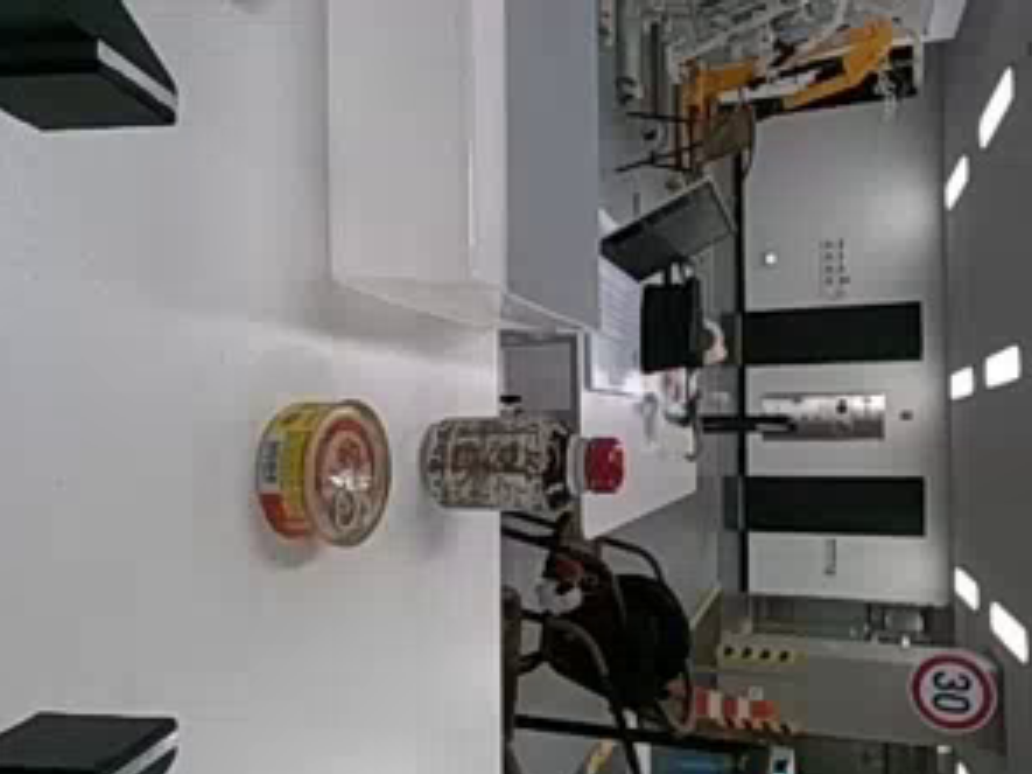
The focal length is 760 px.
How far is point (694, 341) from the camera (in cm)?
164.2
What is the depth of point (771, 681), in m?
7.438
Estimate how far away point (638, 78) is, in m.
4.457
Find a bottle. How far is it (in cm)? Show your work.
Location: (509, 464)
Opposite edges: (425, 449), (620, 470)
Apparent size = √((620 − 425)² + (470 − 449)²) = 196 px
Real size ≈ 13.5 cm
Distance from the camera = focal length × real size ÷ apparent size = 760 × 13.5 ÷ 196 = 52.3 cm
